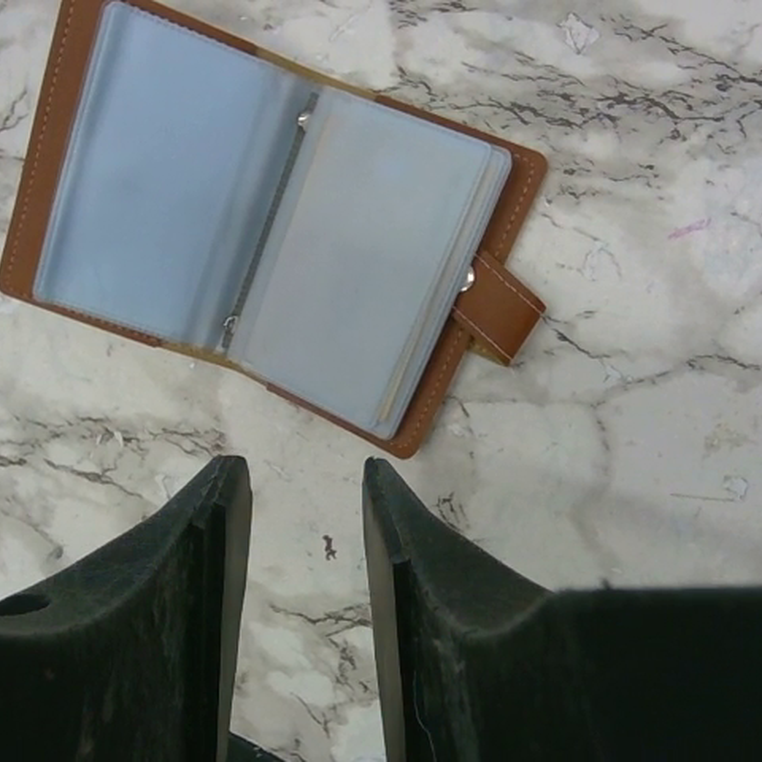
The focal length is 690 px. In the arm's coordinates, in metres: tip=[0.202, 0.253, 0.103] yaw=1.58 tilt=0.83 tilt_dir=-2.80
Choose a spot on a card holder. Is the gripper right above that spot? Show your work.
Card holder: pixel (261, 218)
Where the gripper would land: (394, 420)
Offset right in the picture ≈ -0.044 m
Offset up in the picture ≈ 0.065 m
Picture right, in the arm's axes = (cos(yaw), sin(yaw)) = (cos(1.58), sin(1.58)) = (-0.009, 1.000)
Picture up, in the arm's axes = (-sin(yaw), cos(yaw)) = (-1.000, -0.009)
Move = offset right × picture right + offset up × picture up = -0.044 × (-0.009, 1.000) + 0.065 × (-1.000, -0.009) = (-0.065, -0.045) m
Target = tip + move = (0.202, 0.253) + (-0.065, -0.045) = (0.137, 0.208) m
Length of the move = √((-0.065)² + (-0.045)²) = 0.079 m
Lined up (within 0.02 m)? 0.079 ≥ 0.02, so no
